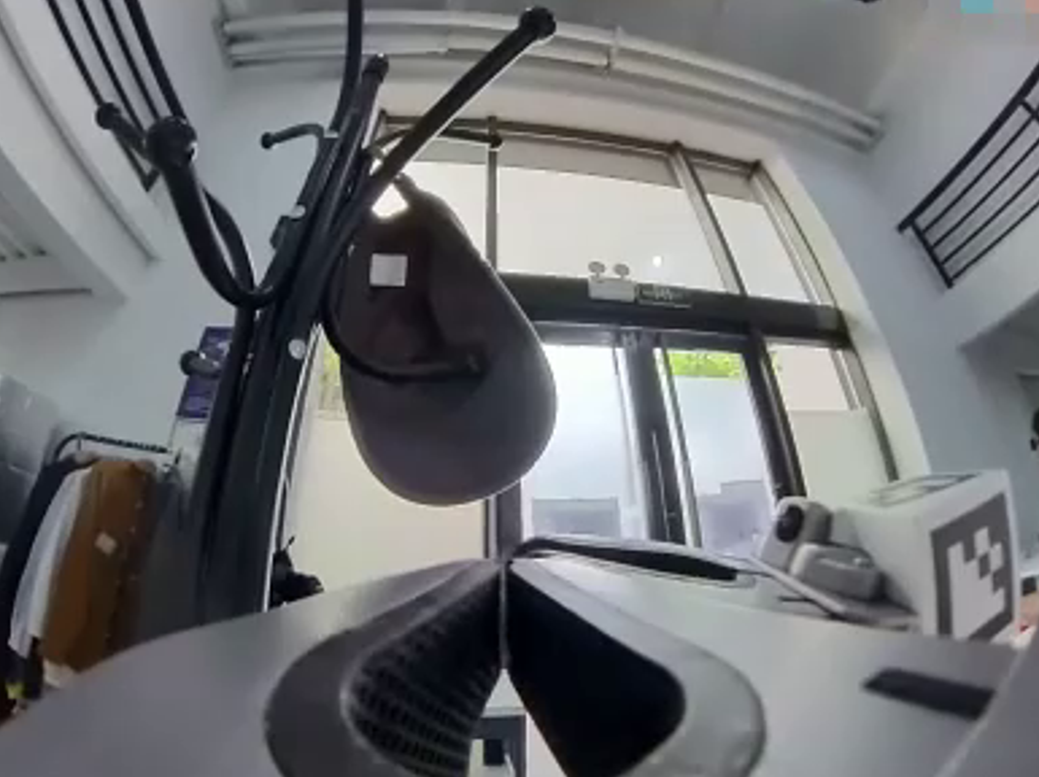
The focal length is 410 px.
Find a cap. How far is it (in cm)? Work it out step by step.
Location: (457, 419)
Edge pixels: (349, 411), (509, 297)
Span in the image = √((509 - 349)² + (411 - 297)²) = 196 px
Actual span ≈ 14.4 cm
Distance = focal length · actual span / span in the image = 410 · 14.4 / 196 = 30.1 cm
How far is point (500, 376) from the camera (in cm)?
28.6
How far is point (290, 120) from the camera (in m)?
2.528
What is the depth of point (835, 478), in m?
2.022
